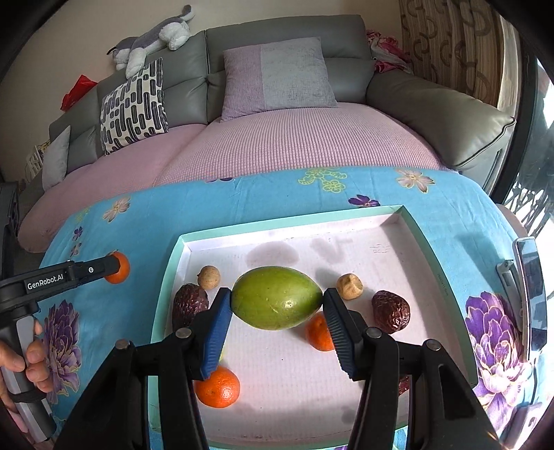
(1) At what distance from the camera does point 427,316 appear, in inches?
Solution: about 6.6 inches
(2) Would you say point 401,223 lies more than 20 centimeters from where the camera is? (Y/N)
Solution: Y
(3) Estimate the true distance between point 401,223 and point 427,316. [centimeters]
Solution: about 12.6 centimeters
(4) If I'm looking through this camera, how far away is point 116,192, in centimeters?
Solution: about 47.4 centimeters
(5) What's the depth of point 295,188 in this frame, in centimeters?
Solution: about 33.1 centimeters
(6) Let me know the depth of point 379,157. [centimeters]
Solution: about 39.3 centimeters
